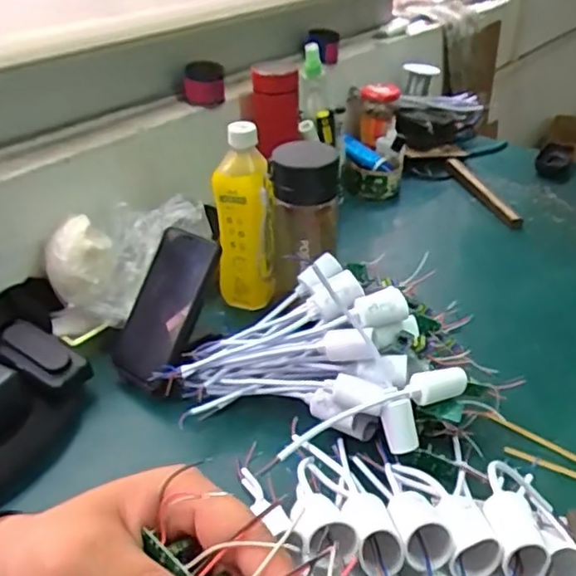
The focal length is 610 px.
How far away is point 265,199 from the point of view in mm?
643

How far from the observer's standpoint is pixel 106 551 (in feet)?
0.687

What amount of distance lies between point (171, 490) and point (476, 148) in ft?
3.498

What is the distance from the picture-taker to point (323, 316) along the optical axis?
56.3cm

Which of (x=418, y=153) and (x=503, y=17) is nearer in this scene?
(x=418, y=153)

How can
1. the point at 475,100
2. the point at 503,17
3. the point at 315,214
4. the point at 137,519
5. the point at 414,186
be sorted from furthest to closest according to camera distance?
the point at 503,17 > the point at 475,100 > the point at 414,186 > the point at 315,214 > the point at 137,519

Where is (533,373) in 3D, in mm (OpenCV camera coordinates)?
(259, 91, 641)

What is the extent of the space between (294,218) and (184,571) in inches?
18.58

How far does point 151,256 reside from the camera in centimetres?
67.0

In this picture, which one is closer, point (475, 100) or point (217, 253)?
point (217, 253)

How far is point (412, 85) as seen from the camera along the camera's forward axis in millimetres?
1098

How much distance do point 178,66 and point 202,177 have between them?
144 millimetres

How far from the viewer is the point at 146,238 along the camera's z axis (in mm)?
662

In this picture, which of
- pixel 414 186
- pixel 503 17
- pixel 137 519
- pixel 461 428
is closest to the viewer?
pixel 137 519

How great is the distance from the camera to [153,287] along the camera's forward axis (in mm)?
654

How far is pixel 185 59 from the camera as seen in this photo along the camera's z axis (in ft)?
2.561

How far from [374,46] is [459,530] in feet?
3.041

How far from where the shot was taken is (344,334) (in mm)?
552

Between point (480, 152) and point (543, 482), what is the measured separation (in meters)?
0.783

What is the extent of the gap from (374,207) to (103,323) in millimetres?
510

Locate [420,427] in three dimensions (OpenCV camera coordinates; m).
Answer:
(0.121, 0.128, 0.557)

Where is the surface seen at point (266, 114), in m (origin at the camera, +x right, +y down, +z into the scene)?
(-0.029, -0.241, 0.840)

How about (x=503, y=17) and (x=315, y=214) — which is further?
(x=503, y=17)
